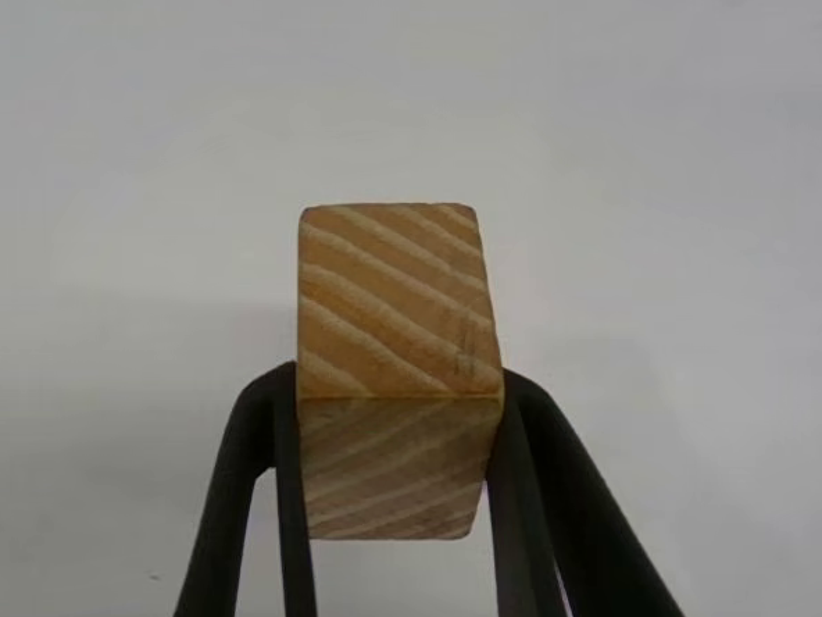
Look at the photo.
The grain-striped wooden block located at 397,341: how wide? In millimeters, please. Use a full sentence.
A grasp on the grain-striped wooden block located at 397,341 requires a jaw opening of about 27 millimeters.
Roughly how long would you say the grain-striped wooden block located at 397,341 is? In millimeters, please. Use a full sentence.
The object referred to as the grain-striped wooden block located at 397,341 is roughly 50 millimeters long.
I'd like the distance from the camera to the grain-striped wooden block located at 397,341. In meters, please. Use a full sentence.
The depth of the grain-striped wooden block located at 397,341 is 0.119 meters.
